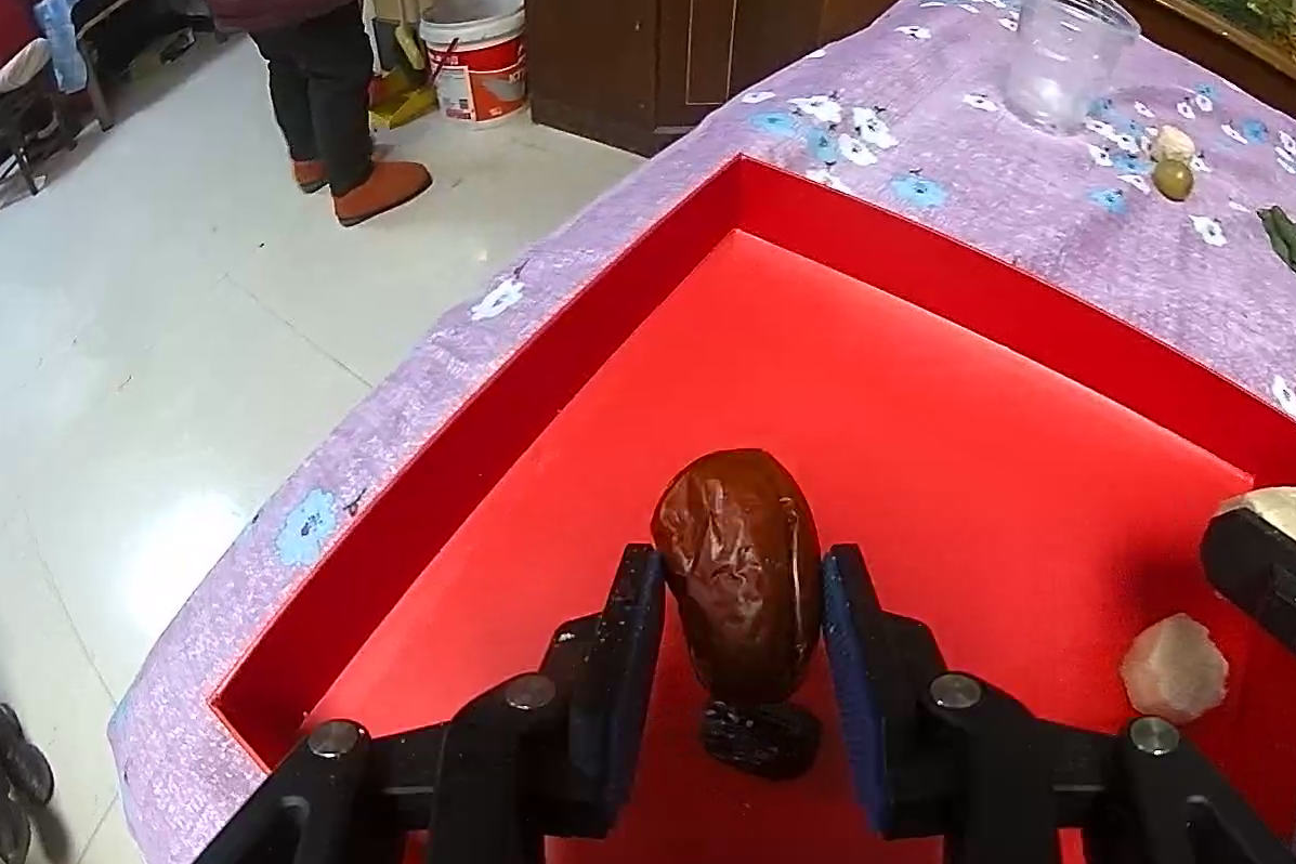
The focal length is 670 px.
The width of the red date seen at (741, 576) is 2.7 cm.
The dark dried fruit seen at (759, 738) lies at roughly 12.7 cm from the camera.
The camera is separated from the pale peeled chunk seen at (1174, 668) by 13.7 cm.
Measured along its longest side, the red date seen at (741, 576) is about 4.8 cm.
